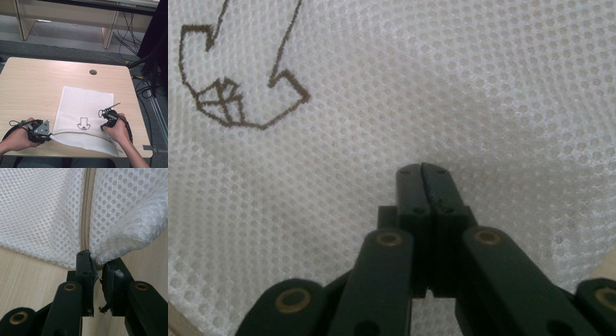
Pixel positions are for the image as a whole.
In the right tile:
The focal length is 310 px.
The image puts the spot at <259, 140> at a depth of 13 centimetres.
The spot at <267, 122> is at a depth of 13 centimetres.
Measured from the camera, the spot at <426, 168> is 10 centimetres away.
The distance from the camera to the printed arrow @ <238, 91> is 13 centimetres.
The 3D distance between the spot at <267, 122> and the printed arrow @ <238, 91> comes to 2 centimetres.
